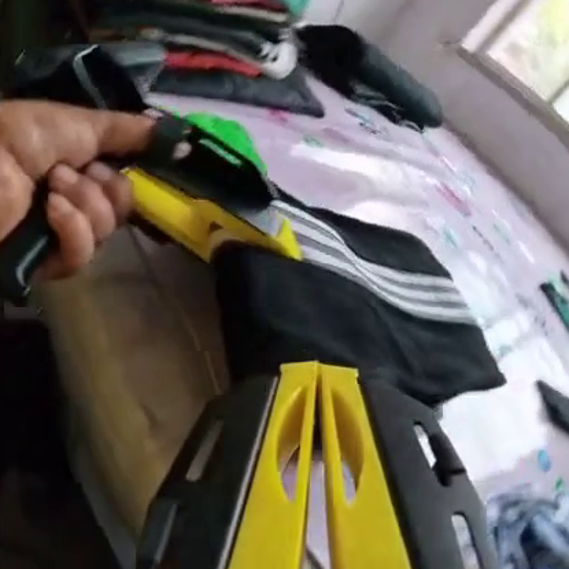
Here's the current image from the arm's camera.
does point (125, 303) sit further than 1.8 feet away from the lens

no

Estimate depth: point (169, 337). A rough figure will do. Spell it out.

one foot

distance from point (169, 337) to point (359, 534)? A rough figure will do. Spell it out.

one foot

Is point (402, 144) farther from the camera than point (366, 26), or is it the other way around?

point (366, 26)

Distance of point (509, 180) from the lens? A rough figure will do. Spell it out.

eight feet

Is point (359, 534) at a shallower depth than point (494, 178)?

yes

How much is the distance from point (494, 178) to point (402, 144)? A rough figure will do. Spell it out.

four feet

